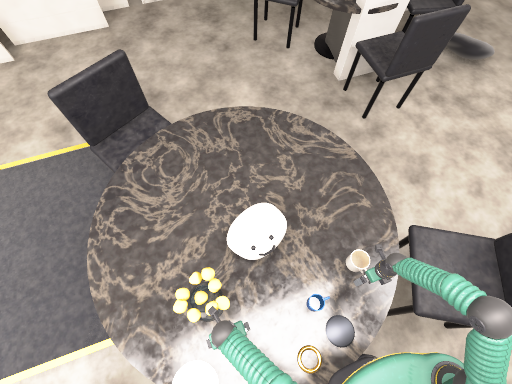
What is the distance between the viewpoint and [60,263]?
2081mm

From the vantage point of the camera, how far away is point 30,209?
2.263 metres

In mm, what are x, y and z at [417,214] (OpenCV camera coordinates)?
(1302, 181, 2317)

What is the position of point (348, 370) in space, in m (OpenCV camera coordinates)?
(0.379, 0.731, 1.177)

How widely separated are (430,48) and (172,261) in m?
2.331

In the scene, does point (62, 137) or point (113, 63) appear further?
point (62, 137)

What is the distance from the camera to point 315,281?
4.426 ft

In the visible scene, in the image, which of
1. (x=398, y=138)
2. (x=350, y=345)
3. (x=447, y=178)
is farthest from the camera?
(x=398, y=138)

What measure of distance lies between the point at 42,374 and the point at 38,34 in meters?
3.301

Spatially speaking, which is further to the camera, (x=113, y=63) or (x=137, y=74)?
(x=137, y=74)

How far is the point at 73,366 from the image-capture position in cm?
180.9

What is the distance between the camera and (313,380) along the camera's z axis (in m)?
1.173

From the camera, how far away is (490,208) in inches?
92.62

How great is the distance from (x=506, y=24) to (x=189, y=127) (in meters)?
4.141

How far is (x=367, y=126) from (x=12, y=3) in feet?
11.970

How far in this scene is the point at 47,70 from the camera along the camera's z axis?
296.6cm

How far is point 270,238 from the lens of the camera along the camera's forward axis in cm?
124.3

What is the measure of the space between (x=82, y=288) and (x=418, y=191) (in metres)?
2.693

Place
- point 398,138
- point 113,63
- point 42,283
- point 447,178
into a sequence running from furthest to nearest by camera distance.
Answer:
point 398,138 → point 447,178 → point 42,283 → point 113,63

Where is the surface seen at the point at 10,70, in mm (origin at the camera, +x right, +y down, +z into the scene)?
(-2525, -1250, 2957)

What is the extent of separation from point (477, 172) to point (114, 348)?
3.148 meters

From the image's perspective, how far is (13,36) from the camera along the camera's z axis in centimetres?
304.9
